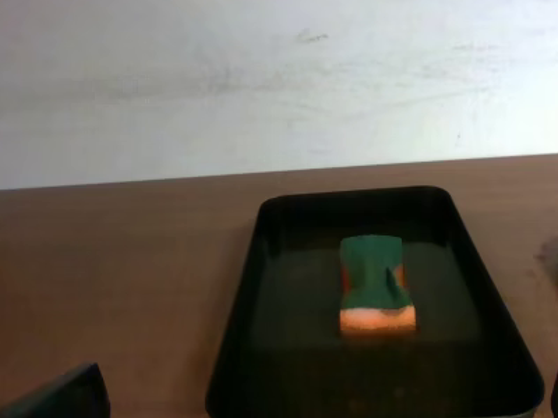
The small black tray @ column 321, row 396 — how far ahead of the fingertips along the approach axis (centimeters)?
14.4

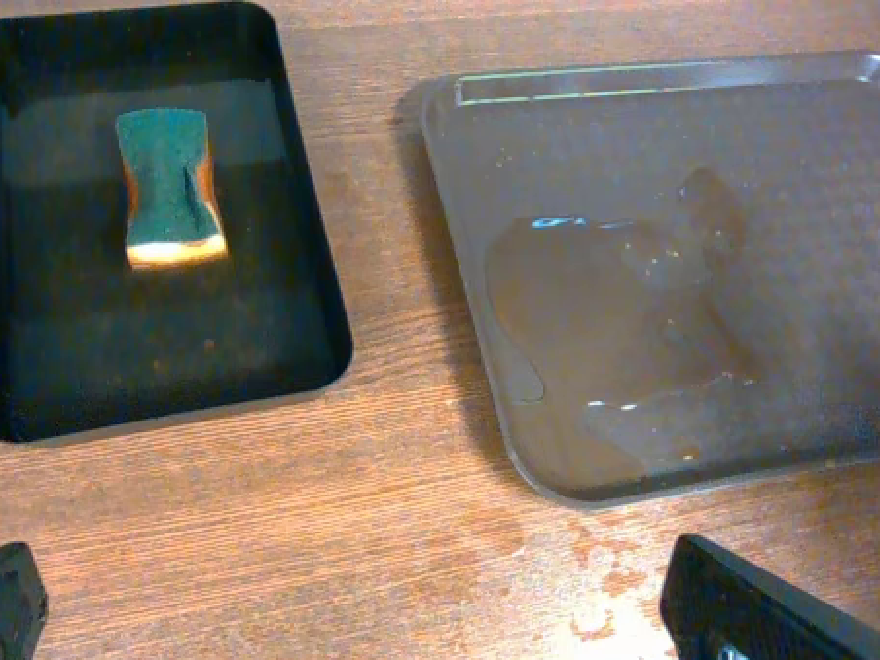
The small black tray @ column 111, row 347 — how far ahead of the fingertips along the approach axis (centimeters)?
24.8

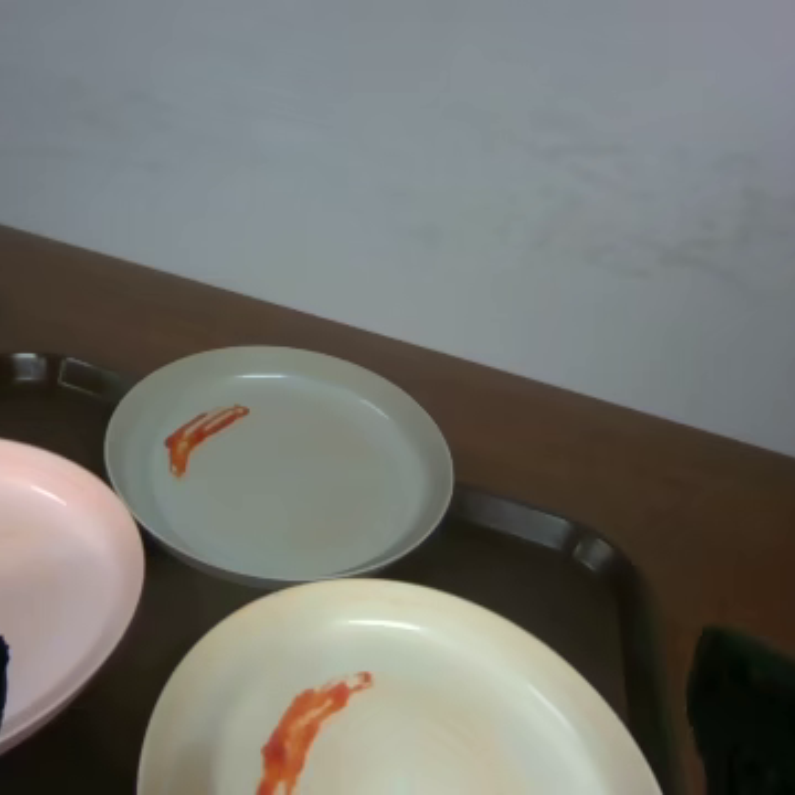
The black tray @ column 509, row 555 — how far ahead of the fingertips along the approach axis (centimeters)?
25.6

